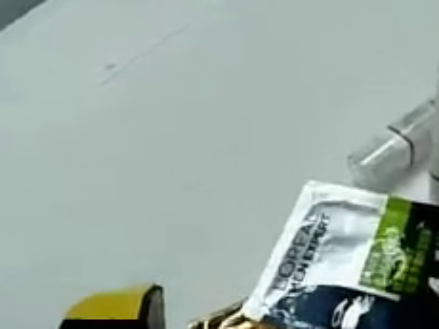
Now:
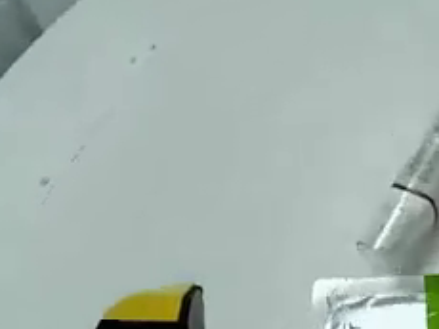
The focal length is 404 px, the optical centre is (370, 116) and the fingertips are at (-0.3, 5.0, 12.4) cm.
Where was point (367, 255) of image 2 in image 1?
[353, 168]
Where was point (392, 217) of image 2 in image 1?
[381, 148]
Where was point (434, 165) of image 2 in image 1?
[423, 123]
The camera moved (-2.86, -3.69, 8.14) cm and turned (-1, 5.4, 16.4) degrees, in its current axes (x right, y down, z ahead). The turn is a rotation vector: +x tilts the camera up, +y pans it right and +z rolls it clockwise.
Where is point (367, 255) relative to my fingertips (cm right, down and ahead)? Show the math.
Same point in image 1: (353, 168)
Lens distortion: small
With the camera's turn undone = (353, 168) rotated by (1, -5.4, -16.4) degrees = (330, 169)
Parallax in y = 169 - 255 = -86 px
Pixels from centre = 169 - 116 = 53 px
Depth = (focal length · move down - pixels from centre · move ahead) / parallax = (404 · (-3.69) - 53 · 8.14) / (-86) = (-1490.76 - 431.42) / (-86) = -1922.18 / (-86) = 22.4 cm
Right of the camera ≈ -0.2 cm
Down from the camera ≈ 8.0 cm
From the fingertips = (right, down, depth) - fingertips = (-0.2, 8.0, 22.4) - (-0.3, 5.0, 12.4) = (0.1, 3.0, 10.0) cm
Is that point where the fingertips would close? no
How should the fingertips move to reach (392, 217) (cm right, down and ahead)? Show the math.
Same point in image 1: (381, 148)
Lens distortion: small
With the camera's turn undone = (381, 148) rotated by (1, -5.4, -16.4) degrees = (351, 142)
Parallax in y = 142 - 217 = -75 px
Pixels from centre = 142 - 116 = 26 px
Depth = (focal length · move down - pixels from centre · move ahead) / parallax = (404 · (-3.69) - 26 · 8.14) / (-75) = (-1490.76 - 211.64) / (-75) = -1702.4 / (-75) = 22.7 cm
Right of the camera = (x - centre x) · depth / focal length = (392 - 370) · 22.7 / 404 = 1.2 cm
Down from the camera = (y - centre y) · depth / focal length = (217 - 116) · 22.7 / 404 = 5.7 cm
From the fingertips = (right, down, depth) - fingertips = (1.2, 5.7, 22.7) - (-0.3, 5.0, 12.4) = (1.5, 0.7, 10.3) cm
Is that point where the fingertips would close? no
